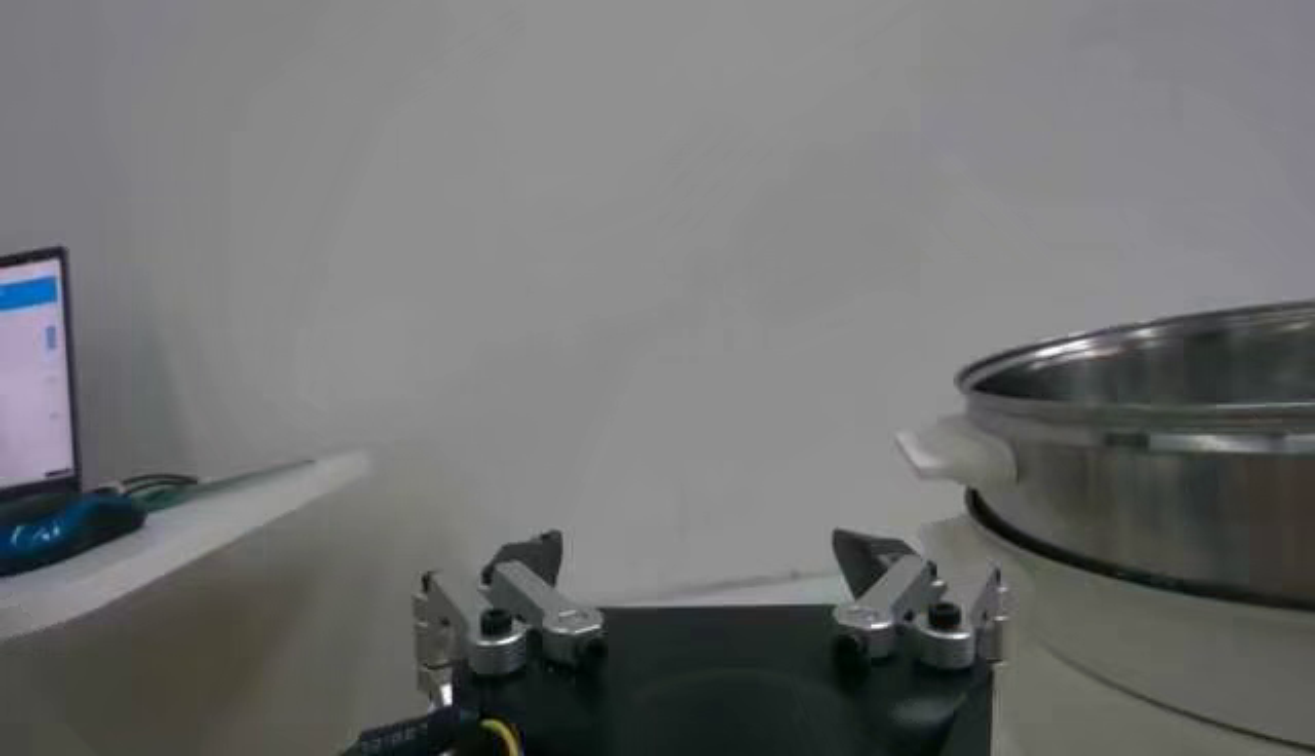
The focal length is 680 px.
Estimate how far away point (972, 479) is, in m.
0.334
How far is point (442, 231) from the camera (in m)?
0.692
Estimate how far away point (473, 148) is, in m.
0.679
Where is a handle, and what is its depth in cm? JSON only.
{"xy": [952, 450], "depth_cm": 33.9}
